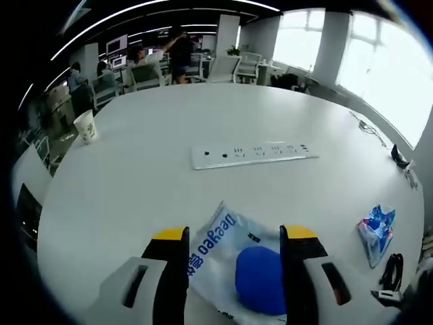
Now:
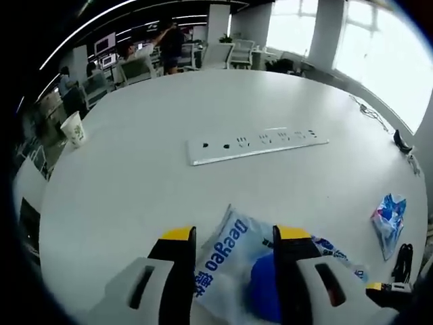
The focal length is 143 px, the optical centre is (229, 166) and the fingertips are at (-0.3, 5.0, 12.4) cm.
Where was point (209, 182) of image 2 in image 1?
[208, 184]
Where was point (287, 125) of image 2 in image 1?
[286, 139]
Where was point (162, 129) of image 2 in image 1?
[169, 136]
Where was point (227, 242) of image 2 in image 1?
[217, 231]
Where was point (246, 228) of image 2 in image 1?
[234, 222]
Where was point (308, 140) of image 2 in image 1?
[299, 154]
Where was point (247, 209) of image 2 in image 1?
[237, 208]
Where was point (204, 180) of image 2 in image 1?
[204, 182]
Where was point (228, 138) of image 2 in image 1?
[226, 148]
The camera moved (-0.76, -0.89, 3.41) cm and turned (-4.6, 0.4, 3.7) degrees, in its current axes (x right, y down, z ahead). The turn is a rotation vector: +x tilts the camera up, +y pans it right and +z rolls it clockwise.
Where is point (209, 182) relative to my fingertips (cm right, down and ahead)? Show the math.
In image 1: (208, 184)
Lens distortion: small
Without the rotation = (208, 184) rotated by (4.6, -0.4, -3.7) degrees = (208, 174)
Disparity in y = 174 − 182 = -8 px, too small to triangulate
Estimated depth ≈ 18.3 cm
Right of the camera = (x − centre x) × depth ÷ focal length = (209 − 229) × 18.3 ÷ 143 = -2.6 cm
Down from the camera = (y − centre y) × depth ÷ focal length = (182 − 166) × 18.3 ÷ 143 = 2.0 cm
From the fingertips = (right, down, depth) − fingertips = (-2.6, 2.0, 18.3) − (-0.3, 5.0, 12.4) = (-2.3, -3.0, 5.9) cm
Would closing now pinch that exact spot? no
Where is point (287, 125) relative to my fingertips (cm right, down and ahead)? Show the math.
In image 1: (286, 139)
Lens distortion: small
Without the rotation = (286, 139) rotated by (4.6, -0.4, -3.7) degrees = (284, 123)
Disparity in x = 284 − 287 = -3 px, too small to triangulate
Estimated depth ≈ 28.5 cm
Right of the camera ≈ 12.4 cm
Down from the camera ≈ -8.9 cm
From the fingertips = (right, down, depth) − fingertips = (12.4, -8.9, 28.5) − (-0.3, 5.0, 12.4) = (12.7, -13.9, 16.1) cm
Would closing now pinch that exact spot? no
